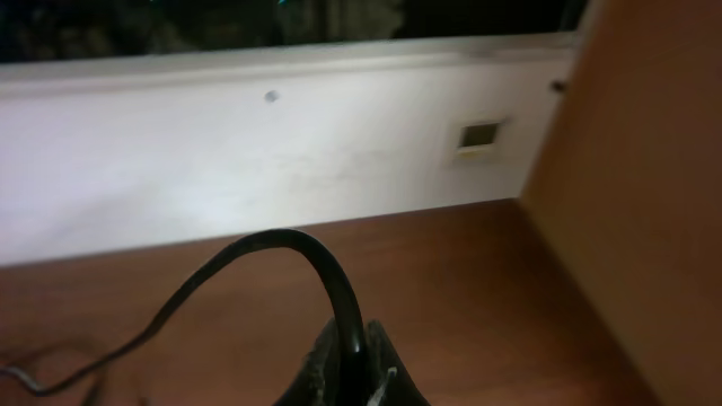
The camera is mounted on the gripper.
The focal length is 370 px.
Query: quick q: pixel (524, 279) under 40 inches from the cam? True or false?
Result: true
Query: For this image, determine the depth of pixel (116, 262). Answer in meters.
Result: about 0.777 meters
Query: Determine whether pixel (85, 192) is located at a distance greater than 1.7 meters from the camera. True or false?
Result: false
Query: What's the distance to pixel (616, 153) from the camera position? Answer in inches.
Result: about 25.5 inches
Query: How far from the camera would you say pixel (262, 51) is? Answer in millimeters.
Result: about 583 millimeters
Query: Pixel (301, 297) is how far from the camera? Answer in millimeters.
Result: about 731 millimeters
